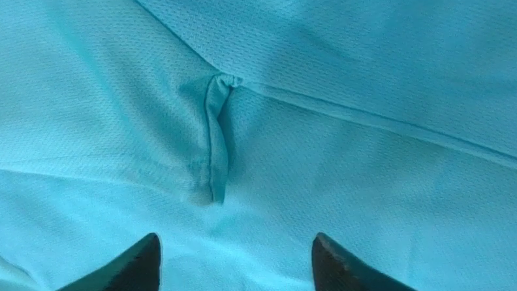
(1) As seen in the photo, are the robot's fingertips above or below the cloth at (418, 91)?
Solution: below
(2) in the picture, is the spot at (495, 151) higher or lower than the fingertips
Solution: higher
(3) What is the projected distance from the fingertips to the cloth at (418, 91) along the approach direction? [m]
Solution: 0.032 m
